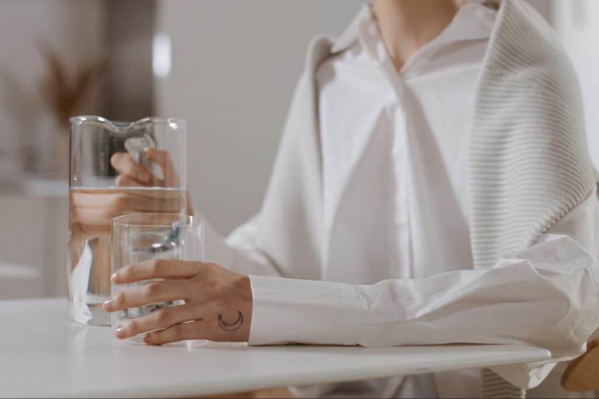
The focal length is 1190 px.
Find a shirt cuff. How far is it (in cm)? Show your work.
Pixel: (303, 312)
Edge pixels: (252, 309), (362, 316)
Size in pixels = sqrt((362 - 252)**2 + (316 - 309)**2) = 110 px
Actual size ~ 10.9 cm
Depth = focal length * actual size / size in pixels = 1190 * 10.9 / 110 = 117.9 cm
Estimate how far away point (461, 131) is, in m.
1.734
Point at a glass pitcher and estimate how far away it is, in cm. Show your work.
Pixel: (116, 193)
Edge pixels: (71, 315), (146, 118)
Size in pixels = sqrt((146 - 71)**2 + (315 - 118)**2) = 211 px
Actual size ~ 24.1 cm
Depth = focal length * actual size / size in pixels = 1190 * 24.1 / 211 = 135.9 cm
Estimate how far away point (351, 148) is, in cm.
184.9
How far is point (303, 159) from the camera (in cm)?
190.5
